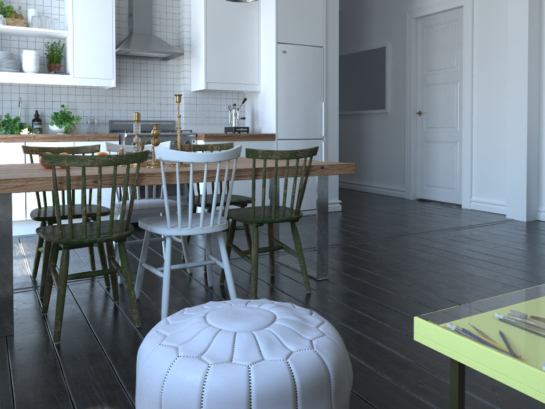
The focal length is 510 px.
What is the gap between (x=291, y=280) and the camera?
3.20 meters

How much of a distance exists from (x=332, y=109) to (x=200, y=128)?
147 cm

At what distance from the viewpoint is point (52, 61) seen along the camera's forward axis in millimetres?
4736

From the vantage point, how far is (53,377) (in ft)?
6.54

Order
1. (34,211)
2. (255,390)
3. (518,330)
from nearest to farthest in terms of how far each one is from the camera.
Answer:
(255,390) < (34,211) < (518,330)

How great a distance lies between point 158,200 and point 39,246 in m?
0.77

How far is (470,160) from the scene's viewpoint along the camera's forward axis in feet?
19.1

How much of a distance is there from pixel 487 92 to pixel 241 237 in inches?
128

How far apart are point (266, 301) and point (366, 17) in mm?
6358

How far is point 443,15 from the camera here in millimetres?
6002

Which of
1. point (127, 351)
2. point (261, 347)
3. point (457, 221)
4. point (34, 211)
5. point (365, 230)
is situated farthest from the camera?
point (457, 221)

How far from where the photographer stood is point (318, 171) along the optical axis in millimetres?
2916

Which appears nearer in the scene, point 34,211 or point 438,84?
point 34,211

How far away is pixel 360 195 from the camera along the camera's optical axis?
711 centimetres

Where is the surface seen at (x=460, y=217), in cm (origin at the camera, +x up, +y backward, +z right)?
(-13, -537, 196)

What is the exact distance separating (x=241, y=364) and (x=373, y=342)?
114cm

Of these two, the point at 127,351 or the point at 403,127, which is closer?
the point at 127,351

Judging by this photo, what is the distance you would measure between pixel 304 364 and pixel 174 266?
152 centimetres

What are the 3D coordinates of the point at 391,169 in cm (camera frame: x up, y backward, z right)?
(48, -699, 164)

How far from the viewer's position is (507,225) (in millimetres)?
4950

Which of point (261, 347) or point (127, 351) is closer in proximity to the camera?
point (261, 347)

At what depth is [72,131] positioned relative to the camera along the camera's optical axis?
15.5ft

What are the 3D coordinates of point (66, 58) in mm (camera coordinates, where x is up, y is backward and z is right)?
(1406, -4795, -1992)
